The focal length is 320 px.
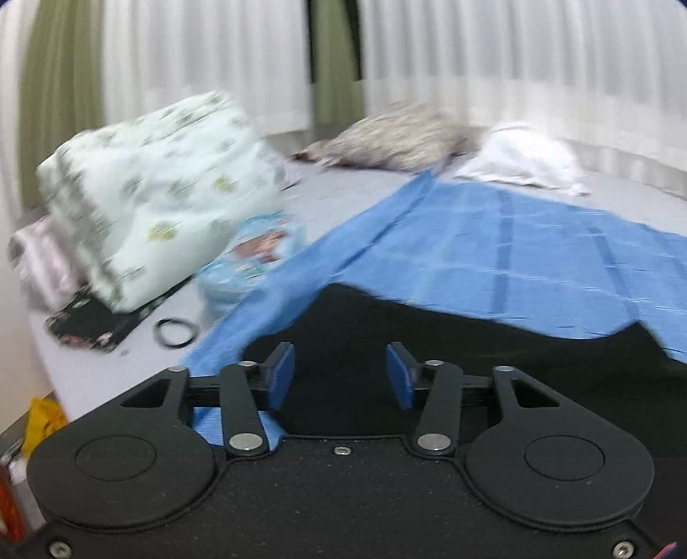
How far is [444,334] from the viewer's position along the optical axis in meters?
0.294

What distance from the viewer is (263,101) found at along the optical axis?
4.360 ft

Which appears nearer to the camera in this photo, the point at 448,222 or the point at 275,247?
the point at 275,247

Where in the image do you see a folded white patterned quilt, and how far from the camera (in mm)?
(155,194), 444 mm

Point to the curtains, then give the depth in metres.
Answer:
(206, 60), 0.994 metres

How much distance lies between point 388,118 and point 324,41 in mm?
767

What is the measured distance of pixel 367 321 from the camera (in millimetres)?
306

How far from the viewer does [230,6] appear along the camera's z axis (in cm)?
96.3

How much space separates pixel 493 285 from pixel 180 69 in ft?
3.982

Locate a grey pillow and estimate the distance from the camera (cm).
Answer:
[399,138], 105.0 cm

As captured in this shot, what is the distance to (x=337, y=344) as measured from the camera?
286 millimetres

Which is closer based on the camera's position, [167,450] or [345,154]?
[167,450]

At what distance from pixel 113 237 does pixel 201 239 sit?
14.7 cm

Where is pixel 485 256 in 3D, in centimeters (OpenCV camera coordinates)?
(22.3, -2.2, 47.0)

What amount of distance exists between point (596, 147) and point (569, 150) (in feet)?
1.551

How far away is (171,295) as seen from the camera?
433 mm

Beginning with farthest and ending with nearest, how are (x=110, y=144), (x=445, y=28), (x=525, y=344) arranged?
(x=445, y=28)
(x=110, y=144)
(x=525, y=344)

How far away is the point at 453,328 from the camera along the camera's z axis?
29.9 cm

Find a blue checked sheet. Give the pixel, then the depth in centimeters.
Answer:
(494, 241), 51.2 centimeters

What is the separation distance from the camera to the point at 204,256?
0.488 metres

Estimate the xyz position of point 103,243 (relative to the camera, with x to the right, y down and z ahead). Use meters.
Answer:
(-0.349, -0.040, 0.371)

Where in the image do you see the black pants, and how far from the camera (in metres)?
(494, 357), 0.266 metres

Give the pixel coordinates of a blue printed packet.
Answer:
[253,254]
